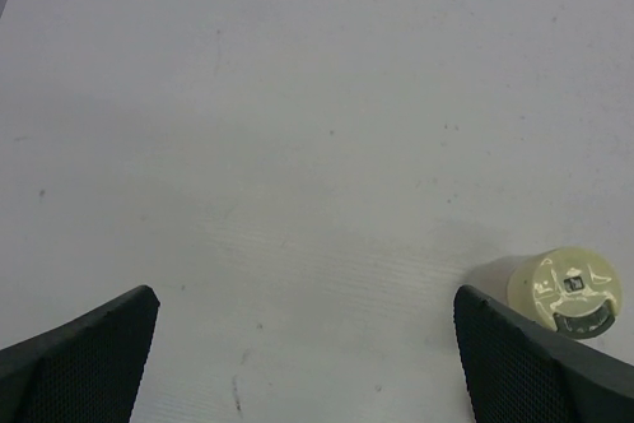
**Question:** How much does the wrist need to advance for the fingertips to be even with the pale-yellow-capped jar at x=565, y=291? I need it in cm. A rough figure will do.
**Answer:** 7 cm

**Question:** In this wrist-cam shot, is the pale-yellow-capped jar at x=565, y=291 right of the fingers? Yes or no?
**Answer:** Yes

